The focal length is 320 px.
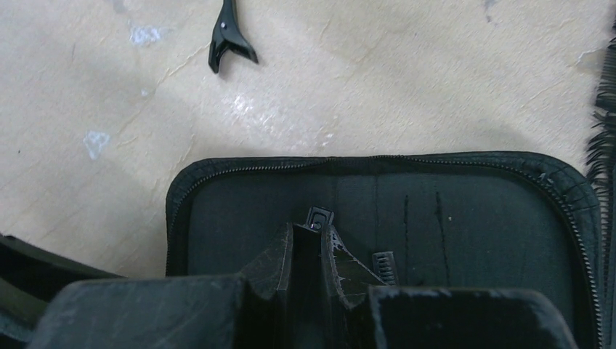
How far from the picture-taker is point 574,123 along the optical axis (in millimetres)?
155

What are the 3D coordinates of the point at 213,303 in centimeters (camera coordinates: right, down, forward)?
(-1.0, 1.2, 3.1)

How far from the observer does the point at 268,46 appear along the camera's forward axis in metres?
0.174

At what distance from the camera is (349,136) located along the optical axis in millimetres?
168

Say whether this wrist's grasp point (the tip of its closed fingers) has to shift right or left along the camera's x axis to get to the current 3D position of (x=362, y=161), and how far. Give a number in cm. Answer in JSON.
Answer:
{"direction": "right", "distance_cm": 2.7}

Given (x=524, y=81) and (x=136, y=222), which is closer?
(x=524, y=81)

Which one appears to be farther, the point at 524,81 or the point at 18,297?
the point at 524,81

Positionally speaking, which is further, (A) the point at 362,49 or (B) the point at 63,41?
(B) the point at 63,41

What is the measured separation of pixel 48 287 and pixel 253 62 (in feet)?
0.454

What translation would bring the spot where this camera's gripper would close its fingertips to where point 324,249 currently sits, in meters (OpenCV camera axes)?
(0.005, -0.002, -0.040)

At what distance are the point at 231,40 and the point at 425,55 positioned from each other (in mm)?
102

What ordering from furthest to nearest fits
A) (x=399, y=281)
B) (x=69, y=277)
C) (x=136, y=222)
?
(x=136, y=222) → (x=399, y=281) → (x=69, y=277)

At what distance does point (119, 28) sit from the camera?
0.185 metres

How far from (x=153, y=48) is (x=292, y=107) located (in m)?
0.090

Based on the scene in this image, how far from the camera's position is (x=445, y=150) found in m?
0.162

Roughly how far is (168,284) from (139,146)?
175 millimetres

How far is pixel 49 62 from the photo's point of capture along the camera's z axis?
0.190 metres

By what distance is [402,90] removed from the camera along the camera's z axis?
165 millimetres

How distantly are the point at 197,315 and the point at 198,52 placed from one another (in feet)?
0.590

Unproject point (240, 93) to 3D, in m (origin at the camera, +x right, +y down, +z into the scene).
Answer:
(-0.041, -0.048, 0.176)

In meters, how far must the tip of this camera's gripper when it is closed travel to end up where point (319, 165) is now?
0.038

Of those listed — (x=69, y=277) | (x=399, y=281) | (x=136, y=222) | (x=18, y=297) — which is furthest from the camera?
(x=136, y=222)

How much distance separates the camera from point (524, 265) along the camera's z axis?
0.152m

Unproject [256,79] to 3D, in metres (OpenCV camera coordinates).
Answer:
(-0.032, -0.055, 0.175)

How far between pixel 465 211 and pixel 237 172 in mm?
119

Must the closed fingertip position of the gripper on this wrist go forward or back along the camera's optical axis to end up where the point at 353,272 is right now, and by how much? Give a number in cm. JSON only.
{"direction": "back", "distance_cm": 6.1}

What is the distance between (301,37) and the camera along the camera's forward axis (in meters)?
0.172
